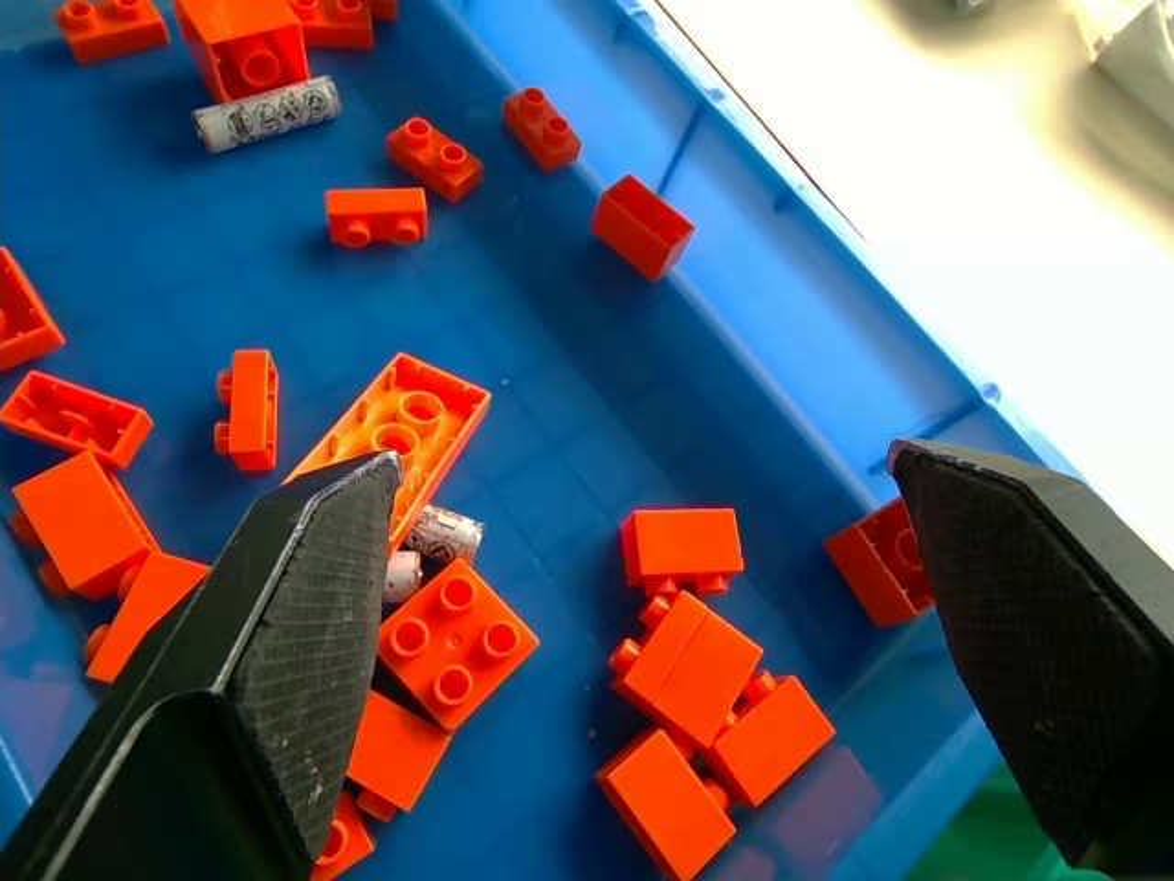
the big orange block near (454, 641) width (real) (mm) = 28
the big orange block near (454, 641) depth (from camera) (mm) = 163
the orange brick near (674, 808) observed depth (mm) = 160
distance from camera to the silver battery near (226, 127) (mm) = 223
